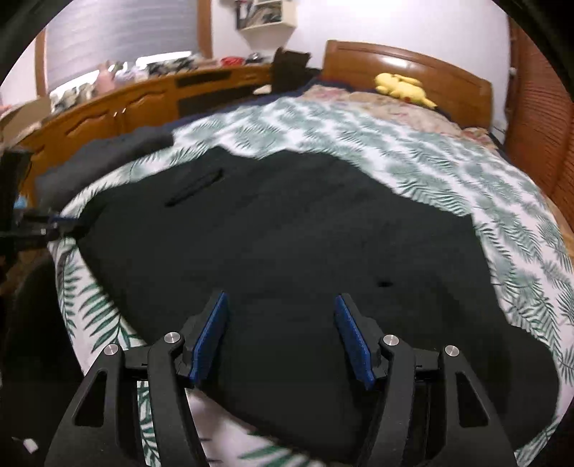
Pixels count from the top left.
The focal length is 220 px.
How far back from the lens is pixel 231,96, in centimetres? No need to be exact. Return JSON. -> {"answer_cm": 140}
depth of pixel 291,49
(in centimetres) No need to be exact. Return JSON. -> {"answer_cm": 155}
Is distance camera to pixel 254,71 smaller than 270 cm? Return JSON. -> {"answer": true}
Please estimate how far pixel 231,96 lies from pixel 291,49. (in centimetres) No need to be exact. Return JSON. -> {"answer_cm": 89}
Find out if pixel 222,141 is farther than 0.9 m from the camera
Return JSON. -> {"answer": false}
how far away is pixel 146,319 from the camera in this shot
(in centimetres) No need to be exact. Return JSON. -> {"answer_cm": 13}
